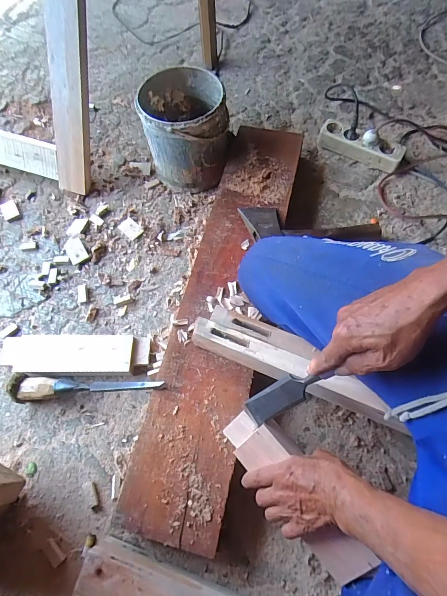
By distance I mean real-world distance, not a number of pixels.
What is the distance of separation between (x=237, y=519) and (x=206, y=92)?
0.823 meters

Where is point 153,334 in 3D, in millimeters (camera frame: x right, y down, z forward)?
(-136, 71, 683)

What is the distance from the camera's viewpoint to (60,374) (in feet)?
2.051

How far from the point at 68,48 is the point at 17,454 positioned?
0.735 metres

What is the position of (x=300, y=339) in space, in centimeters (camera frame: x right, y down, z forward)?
(11.4, 6.1, 51.5)

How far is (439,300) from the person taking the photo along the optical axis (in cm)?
31.2

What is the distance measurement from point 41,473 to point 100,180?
0.639 meters

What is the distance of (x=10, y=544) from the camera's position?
511 mm

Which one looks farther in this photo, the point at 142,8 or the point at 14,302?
the point at 142,8

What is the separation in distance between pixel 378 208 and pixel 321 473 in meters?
0.591

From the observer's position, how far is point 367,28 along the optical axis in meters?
1.068

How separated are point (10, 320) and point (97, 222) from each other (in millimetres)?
276

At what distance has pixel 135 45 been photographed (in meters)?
1.067

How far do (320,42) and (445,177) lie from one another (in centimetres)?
58.0

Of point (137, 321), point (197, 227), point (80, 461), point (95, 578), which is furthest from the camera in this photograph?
point (197, 227)

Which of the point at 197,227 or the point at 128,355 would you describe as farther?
the point at 197,227

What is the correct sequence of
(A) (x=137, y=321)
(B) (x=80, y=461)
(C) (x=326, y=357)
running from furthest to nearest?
(A) (x=137, y=321)
(B) (x=80, y=461)
(C) (x=326, y=357)

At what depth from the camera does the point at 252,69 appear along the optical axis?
98.5 centimetres

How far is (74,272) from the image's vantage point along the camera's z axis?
2.435 feet

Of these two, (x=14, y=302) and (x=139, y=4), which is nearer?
(x=14, y=302)

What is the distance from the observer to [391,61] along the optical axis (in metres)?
1.006

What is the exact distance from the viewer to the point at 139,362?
64.2cm

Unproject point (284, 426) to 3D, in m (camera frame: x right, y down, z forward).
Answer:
(0.105, 0.220, 0.597)
